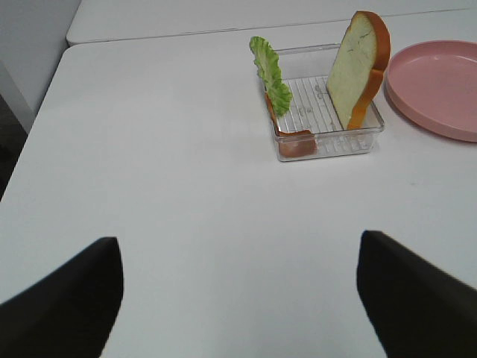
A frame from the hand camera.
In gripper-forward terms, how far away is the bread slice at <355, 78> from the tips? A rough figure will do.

373 mm

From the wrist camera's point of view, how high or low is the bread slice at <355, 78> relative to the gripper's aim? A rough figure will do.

up by 6 mm

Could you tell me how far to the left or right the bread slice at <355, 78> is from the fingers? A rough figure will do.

right by 155 mm

